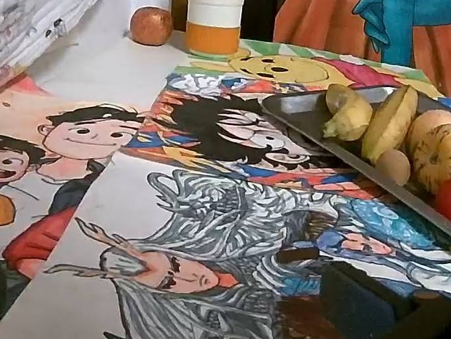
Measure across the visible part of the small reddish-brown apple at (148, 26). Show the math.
Actual size ≈ 6.5 cm
Edges: (129, 26), (172, 26)
Apparent size = 172 − 129 = 43 px
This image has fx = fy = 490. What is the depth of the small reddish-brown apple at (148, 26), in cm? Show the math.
Depth = focal length × actual size / apparent size = 490 × 6.5 / 43 = 74.1 cm
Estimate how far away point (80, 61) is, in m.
0.603
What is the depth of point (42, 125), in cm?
39.7
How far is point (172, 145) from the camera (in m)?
0.373
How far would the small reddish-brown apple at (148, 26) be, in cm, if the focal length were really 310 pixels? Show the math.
Depth = focal length × actual size / apparent size = 310 × 6.5 / 43 = 46.9 cm
